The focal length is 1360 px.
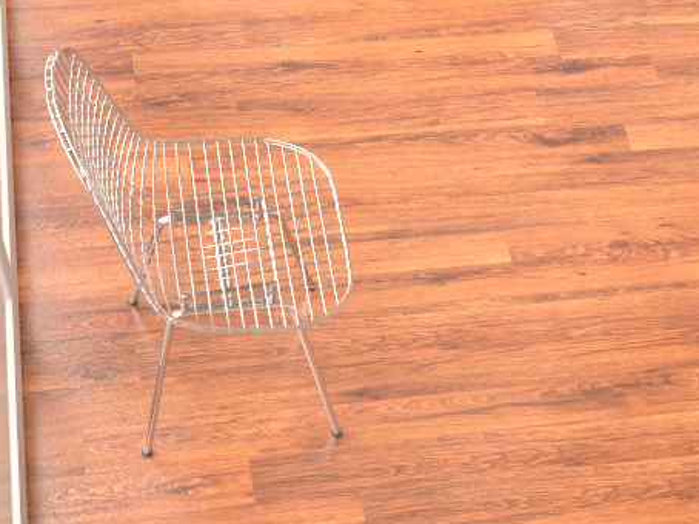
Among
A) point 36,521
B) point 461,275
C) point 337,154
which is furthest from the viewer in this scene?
point 337,154

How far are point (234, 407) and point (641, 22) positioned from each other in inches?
71.9

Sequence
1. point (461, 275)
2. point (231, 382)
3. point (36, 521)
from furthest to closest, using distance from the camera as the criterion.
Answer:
point (461, 275), point (231, 382), point (36, 521)

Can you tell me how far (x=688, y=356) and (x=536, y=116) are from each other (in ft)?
2.92

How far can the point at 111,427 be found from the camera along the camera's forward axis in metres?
3.19

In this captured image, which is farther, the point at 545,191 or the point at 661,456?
the point at 545,191

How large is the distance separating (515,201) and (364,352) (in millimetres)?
659

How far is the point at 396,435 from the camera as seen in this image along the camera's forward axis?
320 centimetres

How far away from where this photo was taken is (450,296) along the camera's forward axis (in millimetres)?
3490

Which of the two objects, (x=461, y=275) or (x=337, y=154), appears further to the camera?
(x=337, y=154)

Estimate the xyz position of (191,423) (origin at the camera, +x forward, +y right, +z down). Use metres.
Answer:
(3.21, -0.37, 0.38)

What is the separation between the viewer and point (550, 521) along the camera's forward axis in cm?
306

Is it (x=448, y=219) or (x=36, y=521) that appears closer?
(x=36, y=521)

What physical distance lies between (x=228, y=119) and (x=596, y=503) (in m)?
1.50

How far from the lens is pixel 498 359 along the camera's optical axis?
3.36m

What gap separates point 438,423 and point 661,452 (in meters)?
0.54

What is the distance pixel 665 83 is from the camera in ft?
13.3

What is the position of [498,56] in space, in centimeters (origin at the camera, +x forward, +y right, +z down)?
(408, 43, -58)

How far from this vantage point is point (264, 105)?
3.91m

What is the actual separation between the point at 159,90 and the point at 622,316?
4.69 feet

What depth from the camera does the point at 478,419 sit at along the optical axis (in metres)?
3.24

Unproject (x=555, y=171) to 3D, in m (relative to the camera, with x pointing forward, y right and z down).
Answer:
(3.79, 0.56, -0.24)

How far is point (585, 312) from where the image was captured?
3473 millimetres
